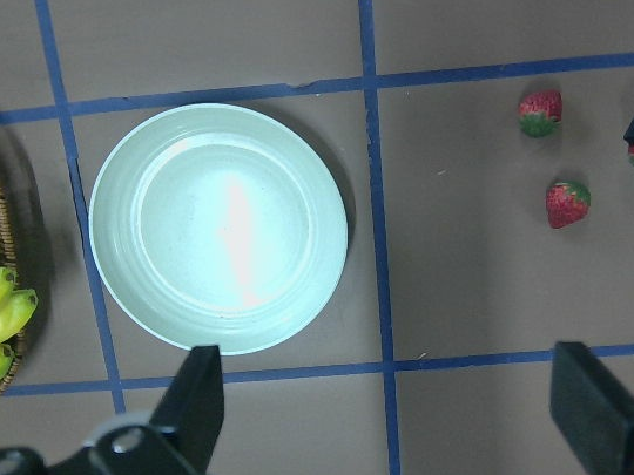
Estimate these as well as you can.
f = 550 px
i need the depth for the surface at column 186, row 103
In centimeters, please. The surface at column 186, row 103 sits about 42.4 centimeters away.
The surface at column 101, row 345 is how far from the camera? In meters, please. The depth is 0.483 meters.
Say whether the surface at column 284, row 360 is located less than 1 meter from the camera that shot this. Yes.
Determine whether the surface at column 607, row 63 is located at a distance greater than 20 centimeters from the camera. Yes.
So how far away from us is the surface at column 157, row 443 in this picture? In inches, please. 4.0 inches from the camera.
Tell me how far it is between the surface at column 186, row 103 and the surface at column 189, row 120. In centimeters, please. 2.2 centimeters
